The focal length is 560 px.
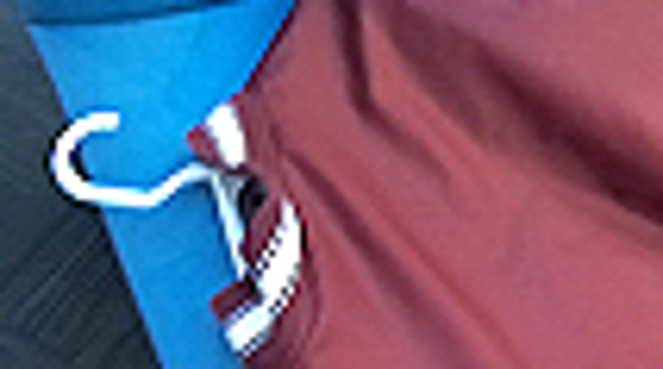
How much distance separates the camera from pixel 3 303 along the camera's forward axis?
2.312ft

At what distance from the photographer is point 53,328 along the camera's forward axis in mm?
710

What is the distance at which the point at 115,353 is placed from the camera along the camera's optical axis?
72.0cm

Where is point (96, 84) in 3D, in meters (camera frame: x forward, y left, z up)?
(0.426, 0.185, 0.079)

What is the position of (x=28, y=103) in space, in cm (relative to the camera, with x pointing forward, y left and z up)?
(82.3, 46.8, 12.6)

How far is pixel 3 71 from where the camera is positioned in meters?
0.831

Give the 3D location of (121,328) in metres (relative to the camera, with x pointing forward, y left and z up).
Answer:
(0.734, 0.281, -0.194)

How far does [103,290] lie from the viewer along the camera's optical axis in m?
0.747

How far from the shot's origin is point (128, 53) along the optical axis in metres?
0.443

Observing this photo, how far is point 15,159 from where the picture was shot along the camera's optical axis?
0.783 meters

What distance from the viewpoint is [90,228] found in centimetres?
77.5

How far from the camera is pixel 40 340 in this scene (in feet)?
2.299
